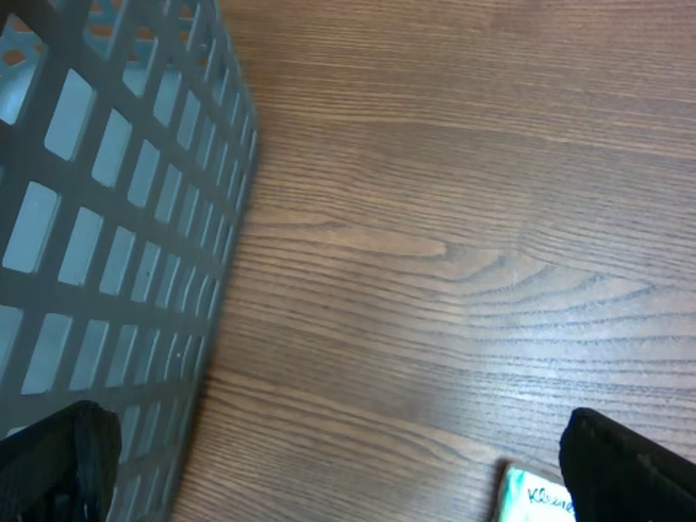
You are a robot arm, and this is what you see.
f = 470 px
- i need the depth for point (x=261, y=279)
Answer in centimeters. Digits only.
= 34.1
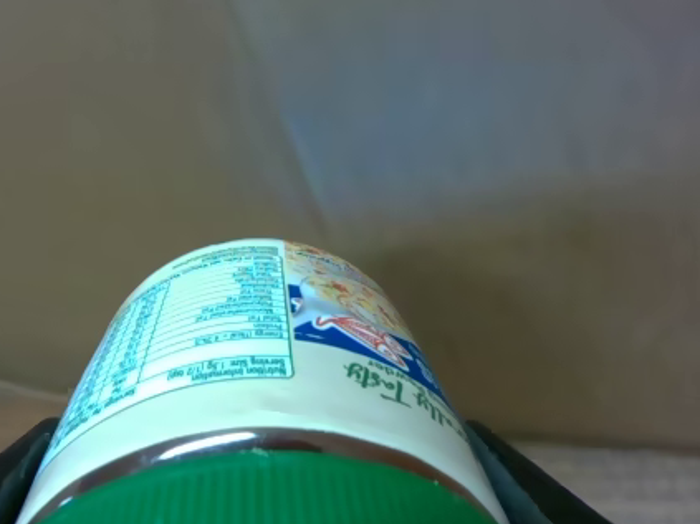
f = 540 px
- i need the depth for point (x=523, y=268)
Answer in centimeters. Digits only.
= 18.0
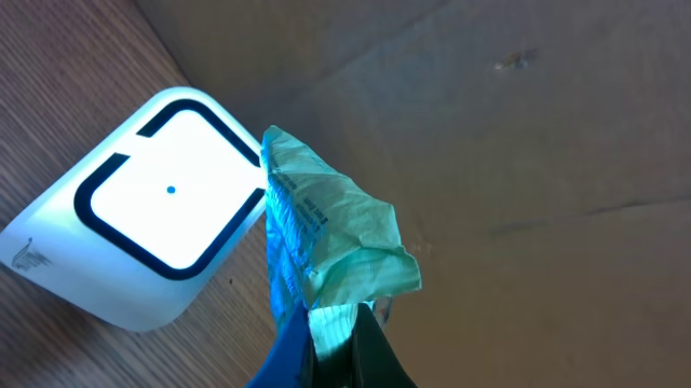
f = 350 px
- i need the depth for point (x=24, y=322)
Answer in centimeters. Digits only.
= 18.4
